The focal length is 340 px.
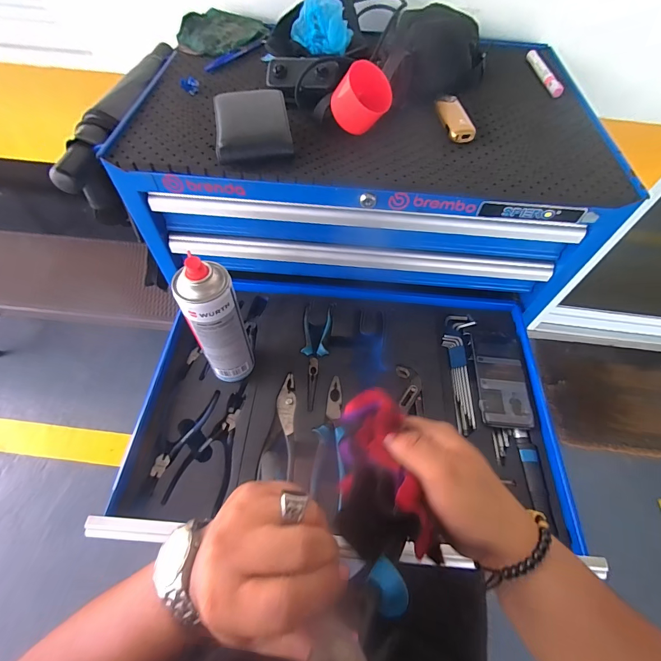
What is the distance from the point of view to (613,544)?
52.16 inches

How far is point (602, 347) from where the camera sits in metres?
1.388

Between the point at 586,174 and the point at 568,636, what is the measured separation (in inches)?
19.33

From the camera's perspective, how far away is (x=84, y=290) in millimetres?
1231

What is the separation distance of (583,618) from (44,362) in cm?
169.0

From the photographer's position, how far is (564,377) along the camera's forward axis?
54.82 inches

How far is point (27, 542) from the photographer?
106.4 cm

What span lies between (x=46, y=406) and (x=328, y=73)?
1.469m

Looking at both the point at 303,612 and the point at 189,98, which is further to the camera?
the point at 189,98

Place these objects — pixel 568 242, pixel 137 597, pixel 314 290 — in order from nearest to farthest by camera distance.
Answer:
pixel 137 597, pixel 568 242, pixel 314 290

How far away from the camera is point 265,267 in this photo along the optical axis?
25.41 inches

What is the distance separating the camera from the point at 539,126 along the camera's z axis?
0.508 m

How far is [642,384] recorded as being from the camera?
1325mm

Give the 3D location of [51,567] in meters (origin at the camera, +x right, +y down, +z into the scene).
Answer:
(-0.875, 0.745, 1.061)

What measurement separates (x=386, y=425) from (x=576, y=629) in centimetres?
17.6

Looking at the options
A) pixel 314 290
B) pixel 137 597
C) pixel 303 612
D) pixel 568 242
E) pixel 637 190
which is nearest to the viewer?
pixel 303 612

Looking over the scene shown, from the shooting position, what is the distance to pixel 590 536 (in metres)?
1.369

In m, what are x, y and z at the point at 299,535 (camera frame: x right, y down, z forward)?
(-0.017, 0.115, 0.189)

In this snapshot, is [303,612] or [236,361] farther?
[236,361]

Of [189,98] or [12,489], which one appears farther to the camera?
[12,489]

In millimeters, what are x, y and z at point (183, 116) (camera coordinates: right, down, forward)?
(-203, -293, 482)

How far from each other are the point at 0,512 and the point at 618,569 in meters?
2.216

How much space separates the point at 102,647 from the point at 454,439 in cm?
29.1
